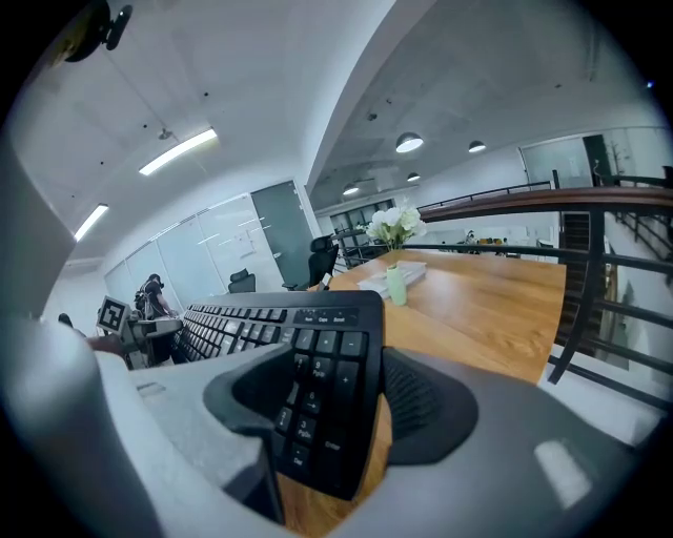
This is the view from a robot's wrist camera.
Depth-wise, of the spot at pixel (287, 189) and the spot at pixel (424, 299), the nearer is the spot at pixel (424, 299).
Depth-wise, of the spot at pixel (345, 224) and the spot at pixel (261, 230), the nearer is the spot at pixel (261, 230).
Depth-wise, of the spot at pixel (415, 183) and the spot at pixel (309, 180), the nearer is the spot at pixel (309, 180).
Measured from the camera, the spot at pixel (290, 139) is 2.64 meters away.
